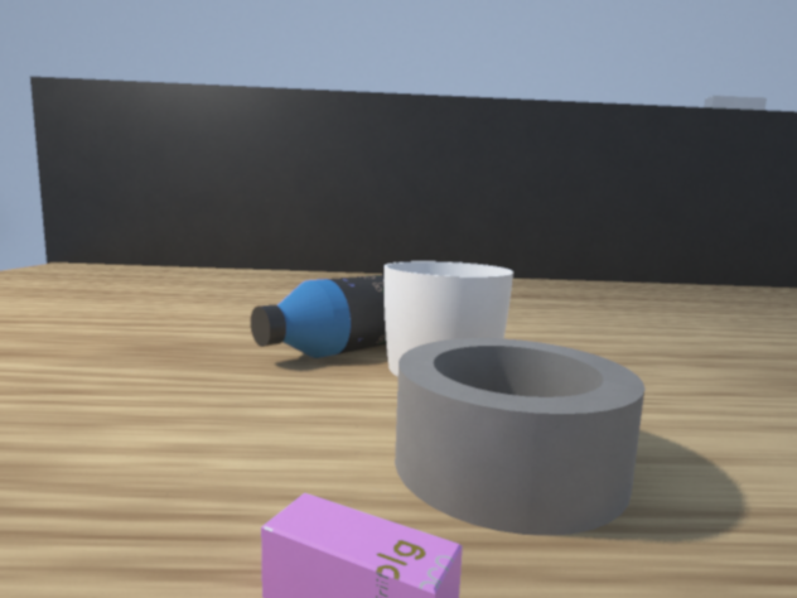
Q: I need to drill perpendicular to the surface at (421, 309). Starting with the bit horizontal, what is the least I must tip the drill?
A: 3 degrees
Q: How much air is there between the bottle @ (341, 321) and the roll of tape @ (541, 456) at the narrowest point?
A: 4.7 in
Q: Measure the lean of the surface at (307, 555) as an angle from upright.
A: 0 degrees
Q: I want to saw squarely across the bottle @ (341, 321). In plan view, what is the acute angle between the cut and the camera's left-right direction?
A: 47 degrees
